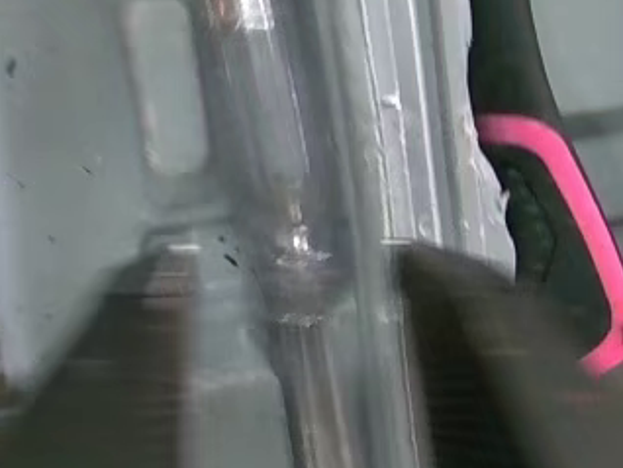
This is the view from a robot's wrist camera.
straight-line distance pixel [494, 212] to pixel [93, 433] (mm) = 72
depth to pixel [437, 212] (mm) = 111
distance from camera to pixel [494, 212] (mm) = 117
pixel [93, 433] distance from lens (mm) = 65
range pixel [622, 55] to pixel [437, 212] (mm) = 43
d(pixel [253, 461], pixel [390, 196]) (mm) = 43
sensor-to-pixel [622, 55] distance (mm) = 126
pixel [253, 461] distance from viewpoint (mm) = 112
